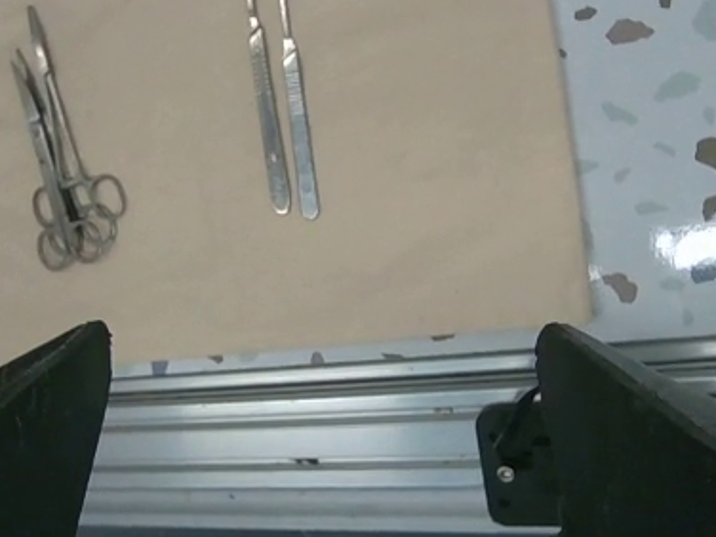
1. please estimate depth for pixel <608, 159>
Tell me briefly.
Looks like 38.0cm.
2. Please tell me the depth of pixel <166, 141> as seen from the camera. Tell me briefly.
The depth is 44.9cm.
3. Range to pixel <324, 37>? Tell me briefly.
Roughly 40.6cm.
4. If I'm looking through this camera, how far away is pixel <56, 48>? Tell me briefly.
Roughly 45.7cm.
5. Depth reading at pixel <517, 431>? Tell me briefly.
That's 41.9cm.
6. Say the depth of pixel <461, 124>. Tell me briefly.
About 39.6cm.
